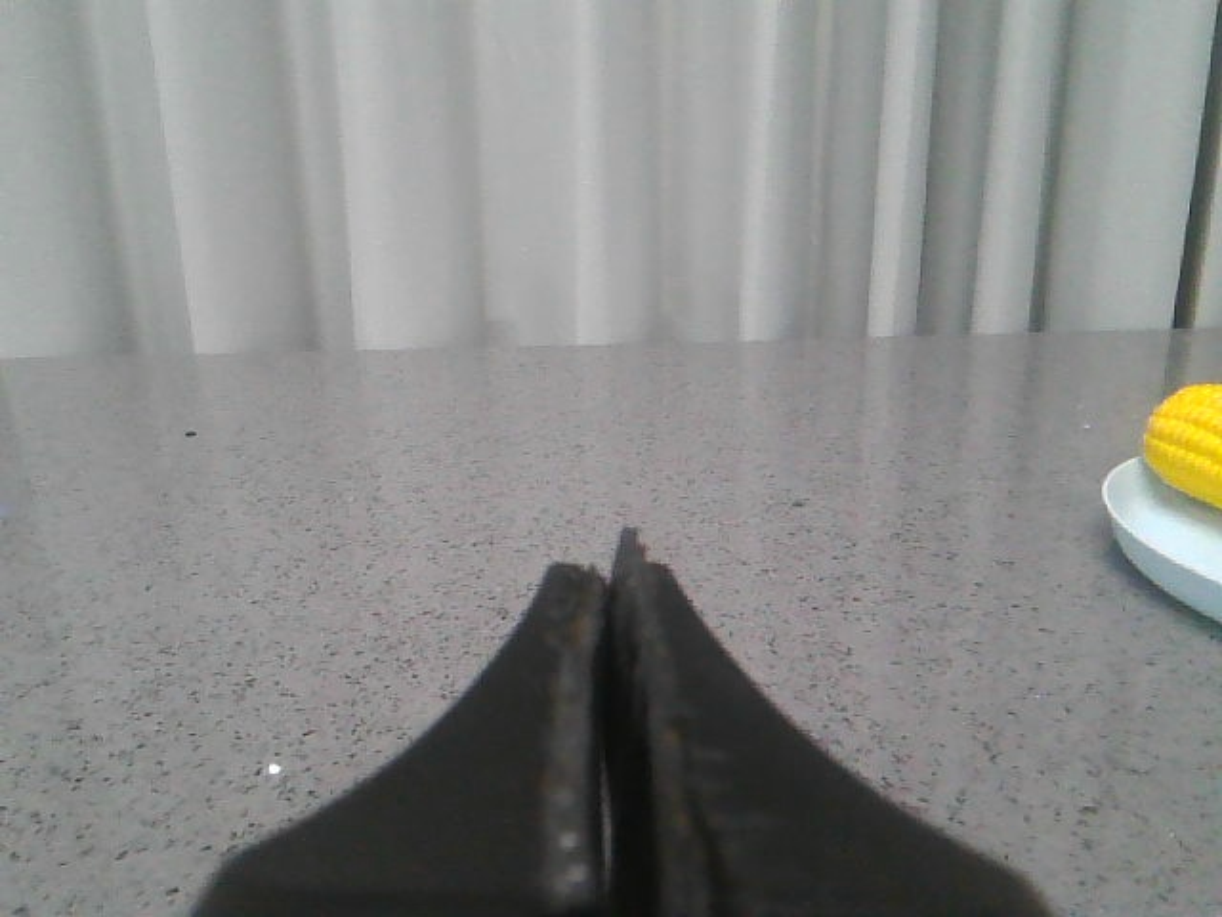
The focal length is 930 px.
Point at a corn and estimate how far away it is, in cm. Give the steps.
Position in the image: (1186, 425)
Opposite edges: (1182, 388), (1182, 490)
Span in pixels = 490 − 388 = 102 px
Real span ≈ 4.4 cm
Depth = focal length × real span ÷ span in pixels = 930 × 4.4 ÷ 102 = 40.1 cm
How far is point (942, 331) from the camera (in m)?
0.777
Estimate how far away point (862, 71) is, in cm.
70.9
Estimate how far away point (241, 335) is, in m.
0.751
